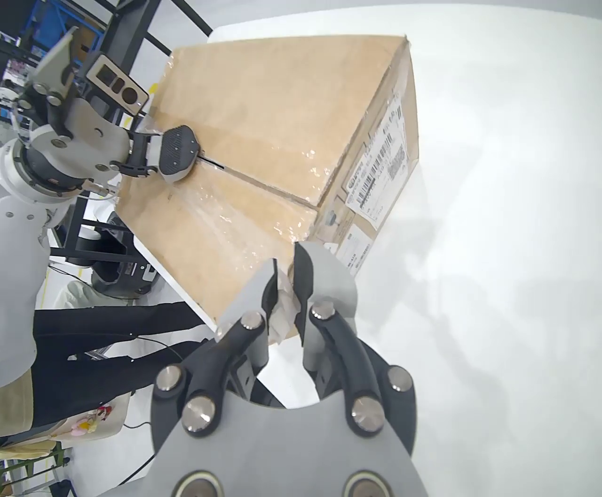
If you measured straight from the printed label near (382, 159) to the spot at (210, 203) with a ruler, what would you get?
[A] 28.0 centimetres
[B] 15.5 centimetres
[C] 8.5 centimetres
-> B
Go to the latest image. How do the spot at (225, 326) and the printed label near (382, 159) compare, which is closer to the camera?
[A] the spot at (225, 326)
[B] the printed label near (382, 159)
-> A
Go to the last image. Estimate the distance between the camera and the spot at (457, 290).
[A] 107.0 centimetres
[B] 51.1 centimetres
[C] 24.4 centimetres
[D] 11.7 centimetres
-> C
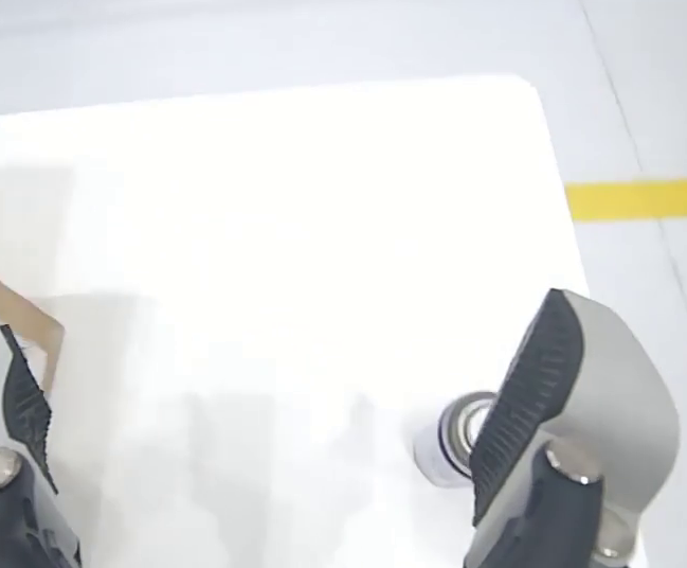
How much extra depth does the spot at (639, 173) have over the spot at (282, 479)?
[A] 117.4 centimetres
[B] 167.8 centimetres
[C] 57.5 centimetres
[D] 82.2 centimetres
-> D
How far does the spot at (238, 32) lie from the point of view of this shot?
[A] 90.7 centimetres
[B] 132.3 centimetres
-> B
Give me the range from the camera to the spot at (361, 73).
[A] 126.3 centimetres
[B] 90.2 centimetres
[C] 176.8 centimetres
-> A
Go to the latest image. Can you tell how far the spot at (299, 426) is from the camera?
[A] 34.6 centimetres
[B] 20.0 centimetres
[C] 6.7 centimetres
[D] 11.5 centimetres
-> A
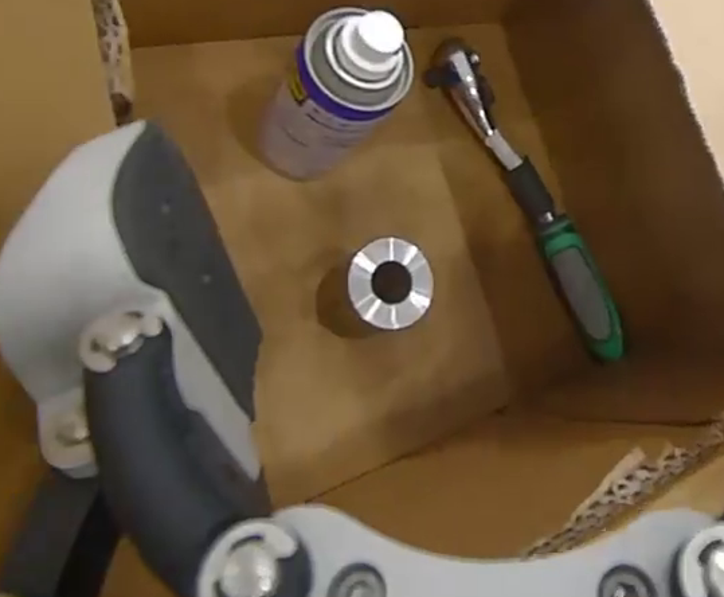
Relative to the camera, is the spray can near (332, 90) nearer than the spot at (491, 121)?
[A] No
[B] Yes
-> B
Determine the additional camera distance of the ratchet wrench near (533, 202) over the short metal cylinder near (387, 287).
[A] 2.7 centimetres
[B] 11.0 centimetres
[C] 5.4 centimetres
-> C
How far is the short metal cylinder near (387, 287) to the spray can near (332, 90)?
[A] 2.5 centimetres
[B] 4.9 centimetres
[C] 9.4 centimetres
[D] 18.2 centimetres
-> C
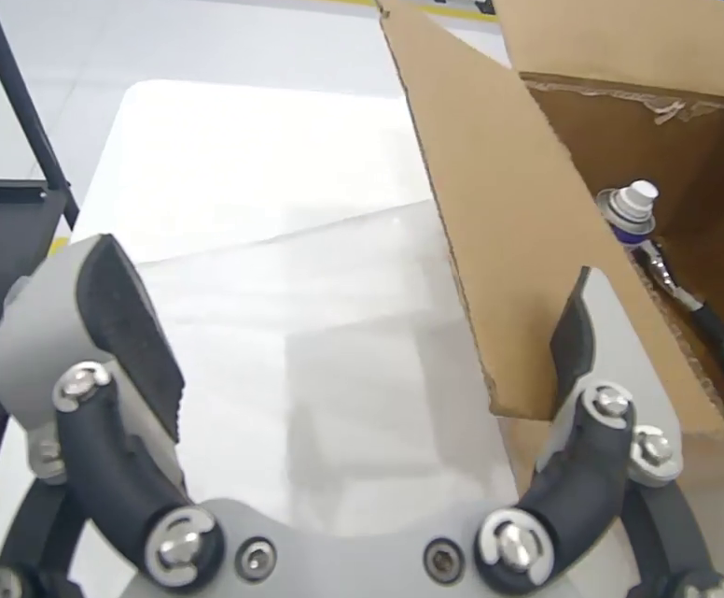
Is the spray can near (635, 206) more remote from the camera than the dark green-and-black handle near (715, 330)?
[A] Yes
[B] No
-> B
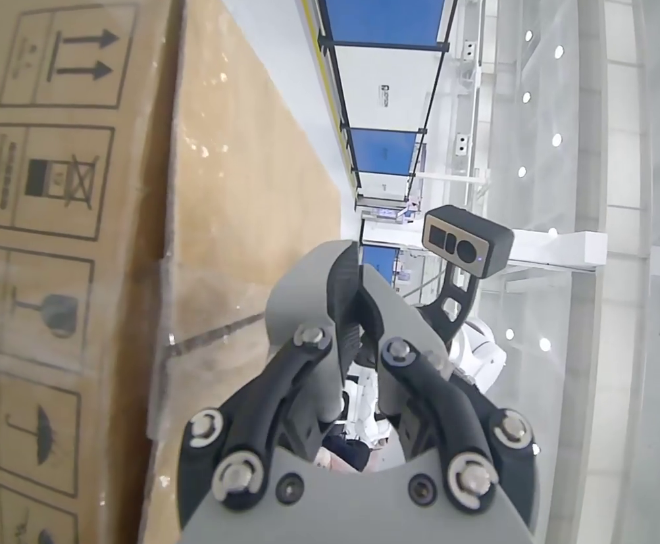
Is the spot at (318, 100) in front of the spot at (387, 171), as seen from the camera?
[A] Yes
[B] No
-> A
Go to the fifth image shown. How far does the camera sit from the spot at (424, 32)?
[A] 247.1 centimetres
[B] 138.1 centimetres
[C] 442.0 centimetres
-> A
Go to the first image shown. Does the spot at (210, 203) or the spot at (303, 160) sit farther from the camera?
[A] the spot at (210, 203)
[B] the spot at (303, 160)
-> A
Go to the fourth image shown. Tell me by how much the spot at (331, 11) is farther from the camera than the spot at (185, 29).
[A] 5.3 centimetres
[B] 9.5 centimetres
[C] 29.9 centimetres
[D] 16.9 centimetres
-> C
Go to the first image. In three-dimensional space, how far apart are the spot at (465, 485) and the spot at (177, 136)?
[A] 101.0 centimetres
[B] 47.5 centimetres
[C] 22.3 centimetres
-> B
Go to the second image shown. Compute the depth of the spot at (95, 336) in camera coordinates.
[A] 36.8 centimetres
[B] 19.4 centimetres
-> A
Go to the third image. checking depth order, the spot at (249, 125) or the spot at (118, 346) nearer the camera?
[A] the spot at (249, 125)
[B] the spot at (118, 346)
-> B
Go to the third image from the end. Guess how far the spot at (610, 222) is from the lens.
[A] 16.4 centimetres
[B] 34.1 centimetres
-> B
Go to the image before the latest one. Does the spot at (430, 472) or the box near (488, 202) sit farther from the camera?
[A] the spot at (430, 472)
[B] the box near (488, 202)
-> A
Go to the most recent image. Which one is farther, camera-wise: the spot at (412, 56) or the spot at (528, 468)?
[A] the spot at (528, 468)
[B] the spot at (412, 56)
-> B
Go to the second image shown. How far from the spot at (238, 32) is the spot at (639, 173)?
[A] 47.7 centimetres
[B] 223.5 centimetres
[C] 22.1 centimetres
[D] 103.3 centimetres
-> D
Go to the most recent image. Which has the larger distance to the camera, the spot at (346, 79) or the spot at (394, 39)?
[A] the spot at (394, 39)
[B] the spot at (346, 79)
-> B
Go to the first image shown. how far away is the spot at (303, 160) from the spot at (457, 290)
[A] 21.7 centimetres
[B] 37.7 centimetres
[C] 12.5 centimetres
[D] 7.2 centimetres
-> A
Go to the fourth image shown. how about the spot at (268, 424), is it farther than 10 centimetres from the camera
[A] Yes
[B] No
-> A
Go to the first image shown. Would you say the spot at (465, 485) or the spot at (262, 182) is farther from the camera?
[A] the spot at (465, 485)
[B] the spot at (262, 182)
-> A
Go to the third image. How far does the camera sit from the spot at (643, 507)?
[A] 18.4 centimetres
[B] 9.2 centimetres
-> A
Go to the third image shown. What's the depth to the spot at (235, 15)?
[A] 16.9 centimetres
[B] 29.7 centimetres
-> B
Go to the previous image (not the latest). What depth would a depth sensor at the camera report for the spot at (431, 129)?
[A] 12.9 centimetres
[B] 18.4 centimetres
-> B
